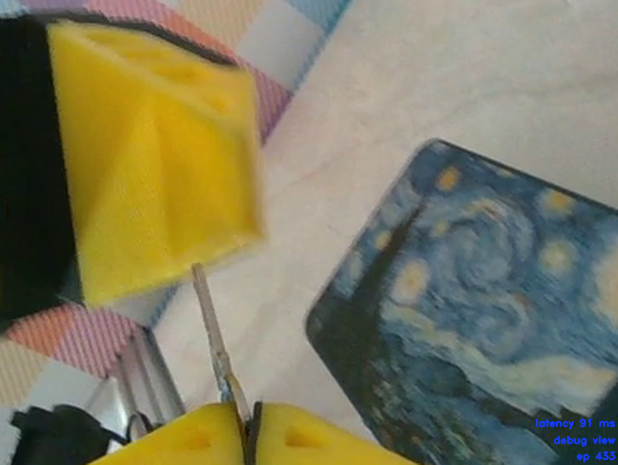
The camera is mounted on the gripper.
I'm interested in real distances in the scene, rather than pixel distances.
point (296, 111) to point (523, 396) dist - 53.4 centimetres.
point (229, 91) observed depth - 10.5 centimetres.
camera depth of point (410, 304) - 30.7 centimetres.
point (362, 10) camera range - 71.0 centimetres.
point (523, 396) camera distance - 23.9 centimetres.
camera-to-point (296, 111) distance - 72.8 centimetres.
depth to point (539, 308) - 25.0 centimetres.
